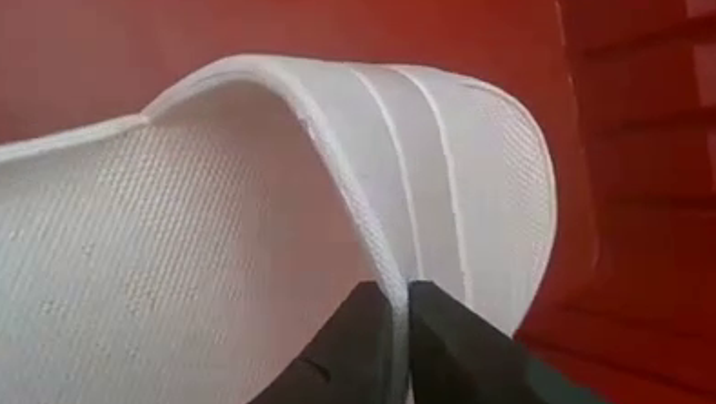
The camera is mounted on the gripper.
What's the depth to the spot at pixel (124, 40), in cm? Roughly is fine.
18 cm.
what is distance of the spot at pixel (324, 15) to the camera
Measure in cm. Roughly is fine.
21 cm.
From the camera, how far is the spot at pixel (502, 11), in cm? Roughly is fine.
25 cm.
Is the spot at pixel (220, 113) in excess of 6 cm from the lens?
Yes.
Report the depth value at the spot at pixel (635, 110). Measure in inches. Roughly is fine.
10 in.
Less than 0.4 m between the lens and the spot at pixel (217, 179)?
Yes.
